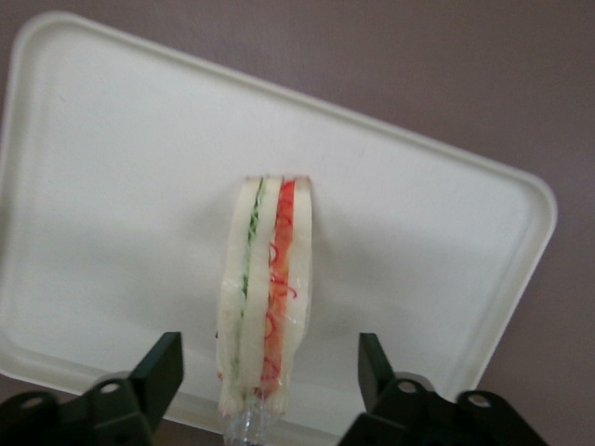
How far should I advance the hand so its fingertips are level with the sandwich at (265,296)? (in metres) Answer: 0.043 metres.
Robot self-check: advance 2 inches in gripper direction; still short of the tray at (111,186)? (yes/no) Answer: Yes.
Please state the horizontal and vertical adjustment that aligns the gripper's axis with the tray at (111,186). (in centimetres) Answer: 12.1 centimetres to the left, then 6.6 centimetres up.
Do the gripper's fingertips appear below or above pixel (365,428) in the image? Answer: Above.
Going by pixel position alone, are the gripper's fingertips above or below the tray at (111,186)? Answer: Below.
